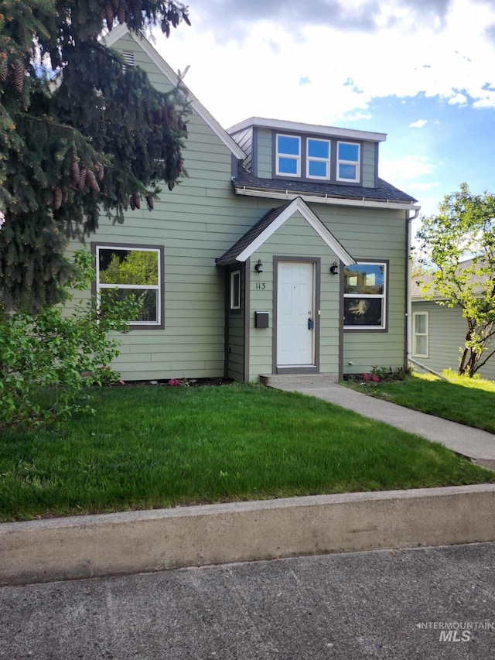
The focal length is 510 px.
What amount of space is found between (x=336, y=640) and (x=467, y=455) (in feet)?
9.79

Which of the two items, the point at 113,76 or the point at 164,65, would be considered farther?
the point at 164,65

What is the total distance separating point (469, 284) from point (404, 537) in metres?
14.1

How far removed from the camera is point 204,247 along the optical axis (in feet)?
32.4

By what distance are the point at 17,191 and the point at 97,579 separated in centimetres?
270

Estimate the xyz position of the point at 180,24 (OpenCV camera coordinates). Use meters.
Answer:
(-0.59, -2.71, 4.49)

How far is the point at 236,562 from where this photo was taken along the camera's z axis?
3.28 m

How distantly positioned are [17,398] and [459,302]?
12.7 m

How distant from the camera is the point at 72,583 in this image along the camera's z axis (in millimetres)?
2996

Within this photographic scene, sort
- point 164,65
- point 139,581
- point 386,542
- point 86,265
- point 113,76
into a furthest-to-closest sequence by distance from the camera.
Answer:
point 164,65, point 86,265, point 113,76, point 386,542, point 139,581

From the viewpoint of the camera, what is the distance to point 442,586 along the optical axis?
300cm

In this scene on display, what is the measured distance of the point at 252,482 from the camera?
12.8 feet

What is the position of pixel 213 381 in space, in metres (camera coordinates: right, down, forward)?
(-0.65, 0.99, 9.81)

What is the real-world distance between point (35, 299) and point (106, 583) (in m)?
2.23

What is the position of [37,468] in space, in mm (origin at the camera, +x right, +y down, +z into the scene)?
(-1671, 1101, 4035)

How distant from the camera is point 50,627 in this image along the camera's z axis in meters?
2.54

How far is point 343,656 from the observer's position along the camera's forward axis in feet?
7.68

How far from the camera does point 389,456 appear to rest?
459cm

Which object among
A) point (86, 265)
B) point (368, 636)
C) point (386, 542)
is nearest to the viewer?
point (368, 636)

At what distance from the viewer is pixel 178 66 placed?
4.68 meters

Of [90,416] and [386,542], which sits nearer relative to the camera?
[386,542]

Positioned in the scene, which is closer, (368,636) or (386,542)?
(368,636)

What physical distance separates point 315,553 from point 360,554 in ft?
1.02
